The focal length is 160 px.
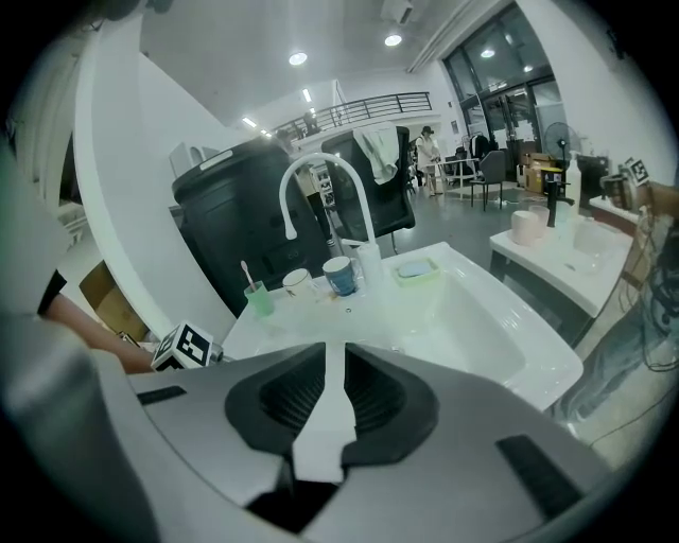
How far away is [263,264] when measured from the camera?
0.654 m

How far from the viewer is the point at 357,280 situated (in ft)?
1.441

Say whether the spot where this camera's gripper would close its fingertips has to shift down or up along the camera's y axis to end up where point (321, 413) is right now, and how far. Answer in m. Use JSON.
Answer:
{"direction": "down", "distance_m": 0.298}

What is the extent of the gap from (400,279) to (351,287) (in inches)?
5.07

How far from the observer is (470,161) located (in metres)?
2.445

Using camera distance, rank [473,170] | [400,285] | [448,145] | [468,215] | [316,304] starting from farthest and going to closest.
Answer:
[448,145], [473,170], [468,215], [316,304], [400,285]

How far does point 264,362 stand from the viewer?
0.235 feet

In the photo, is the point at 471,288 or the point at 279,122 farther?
the point at 279,122

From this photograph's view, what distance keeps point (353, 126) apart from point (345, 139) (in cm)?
520.6

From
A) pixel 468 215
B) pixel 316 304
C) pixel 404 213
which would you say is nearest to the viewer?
pixel 316 304

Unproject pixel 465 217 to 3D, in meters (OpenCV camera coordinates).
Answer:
(1.751, -0.657, 1.789)

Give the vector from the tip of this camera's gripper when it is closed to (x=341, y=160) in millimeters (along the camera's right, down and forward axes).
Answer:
(17, -271, 190)

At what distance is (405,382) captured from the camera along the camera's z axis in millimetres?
57

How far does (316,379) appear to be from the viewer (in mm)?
95

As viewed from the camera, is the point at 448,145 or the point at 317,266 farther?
the point at 448,145

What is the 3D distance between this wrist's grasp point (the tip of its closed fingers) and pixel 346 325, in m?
0.352

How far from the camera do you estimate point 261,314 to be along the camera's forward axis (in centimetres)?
46.1

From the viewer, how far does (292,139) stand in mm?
4272

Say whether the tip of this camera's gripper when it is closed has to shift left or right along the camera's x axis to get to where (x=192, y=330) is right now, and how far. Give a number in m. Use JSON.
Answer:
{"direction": "left", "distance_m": 0.224}

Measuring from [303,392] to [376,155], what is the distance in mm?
836

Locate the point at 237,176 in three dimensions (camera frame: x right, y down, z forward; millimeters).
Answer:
(-380, -344, 511)

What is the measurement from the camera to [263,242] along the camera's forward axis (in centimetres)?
62.7

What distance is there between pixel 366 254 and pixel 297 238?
1.275 ft

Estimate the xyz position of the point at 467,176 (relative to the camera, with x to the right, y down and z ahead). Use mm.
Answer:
(2578, -1767, 2391)

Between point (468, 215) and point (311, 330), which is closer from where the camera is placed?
point (311, 330)

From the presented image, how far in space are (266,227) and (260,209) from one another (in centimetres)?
7.7

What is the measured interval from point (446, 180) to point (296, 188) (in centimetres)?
407.3
